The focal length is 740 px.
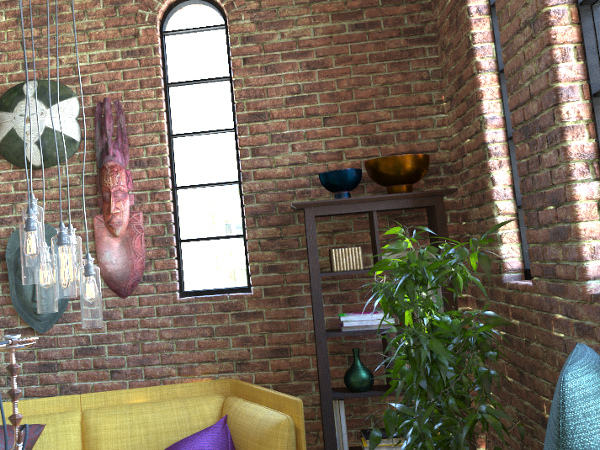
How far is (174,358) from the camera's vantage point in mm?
4130

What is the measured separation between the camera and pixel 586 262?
8.50ft

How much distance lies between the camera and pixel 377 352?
4.16 m

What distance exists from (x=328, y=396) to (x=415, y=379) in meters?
1.05

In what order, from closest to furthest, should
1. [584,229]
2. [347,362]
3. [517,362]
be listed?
[584,229] < [517,362] < [347,362]

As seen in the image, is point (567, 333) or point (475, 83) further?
point (475, 83)

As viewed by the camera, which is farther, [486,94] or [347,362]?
[347,362]

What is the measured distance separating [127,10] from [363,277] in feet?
6.70

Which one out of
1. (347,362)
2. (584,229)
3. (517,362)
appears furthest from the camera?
(347,362)

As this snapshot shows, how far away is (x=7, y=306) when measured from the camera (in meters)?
4.13

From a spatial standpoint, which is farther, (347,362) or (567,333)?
(347,362)

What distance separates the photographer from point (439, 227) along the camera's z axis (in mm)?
3842

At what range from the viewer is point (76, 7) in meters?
4.20

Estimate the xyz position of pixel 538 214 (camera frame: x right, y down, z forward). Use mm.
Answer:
(868, -43, 2908)

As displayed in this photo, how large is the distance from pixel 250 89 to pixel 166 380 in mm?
1701

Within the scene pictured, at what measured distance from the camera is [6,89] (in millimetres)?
4169

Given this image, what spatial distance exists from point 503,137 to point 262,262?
1.43 m

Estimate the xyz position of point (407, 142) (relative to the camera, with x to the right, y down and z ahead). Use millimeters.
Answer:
(586, -458, 4212)

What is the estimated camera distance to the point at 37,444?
3.62 metres

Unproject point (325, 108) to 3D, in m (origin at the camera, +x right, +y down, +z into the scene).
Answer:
(0.14, -0.66, 4.20)

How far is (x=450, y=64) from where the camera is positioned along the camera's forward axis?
3.96 m

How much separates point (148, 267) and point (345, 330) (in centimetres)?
114

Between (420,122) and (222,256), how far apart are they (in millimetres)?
1333
